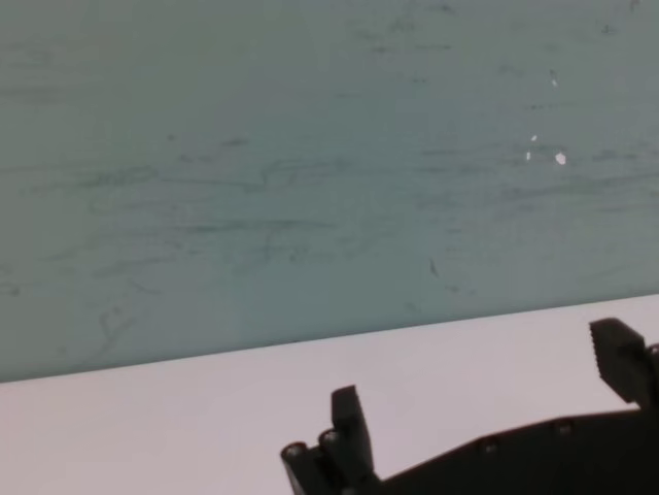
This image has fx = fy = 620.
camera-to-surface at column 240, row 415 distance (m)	0.40
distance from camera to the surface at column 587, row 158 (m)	0.49
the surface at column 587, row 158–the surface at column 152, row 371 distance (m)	0.37
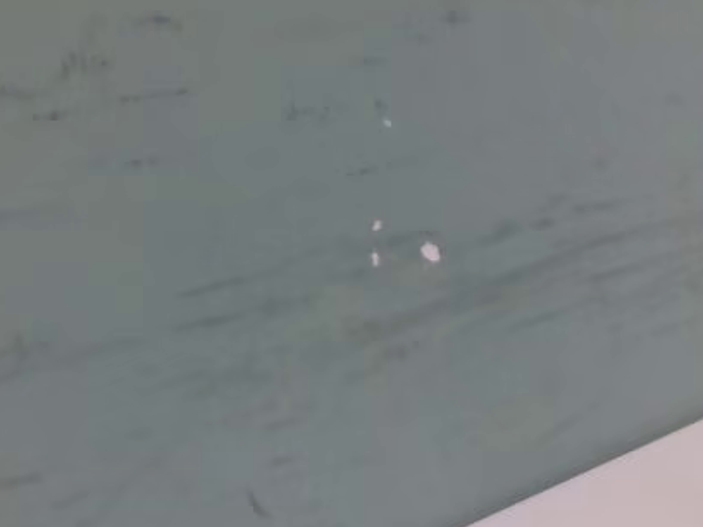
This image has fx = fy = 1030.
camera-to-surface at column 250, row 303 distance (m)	0.41
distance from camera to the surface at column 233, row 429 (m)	0.41
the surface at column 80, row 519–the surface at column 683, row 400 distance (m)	0.30
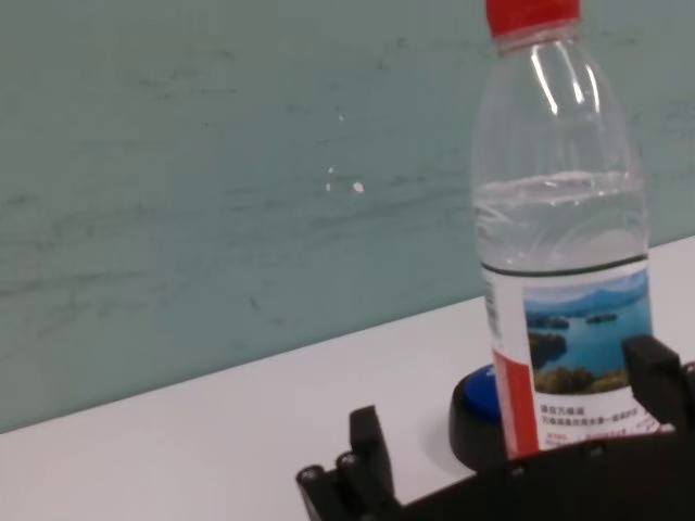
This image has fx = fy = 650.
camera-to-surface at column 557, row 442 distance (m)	0.25
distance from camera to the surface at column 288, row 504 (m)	0.34
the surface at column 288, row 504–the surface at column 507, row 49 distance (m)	0.24
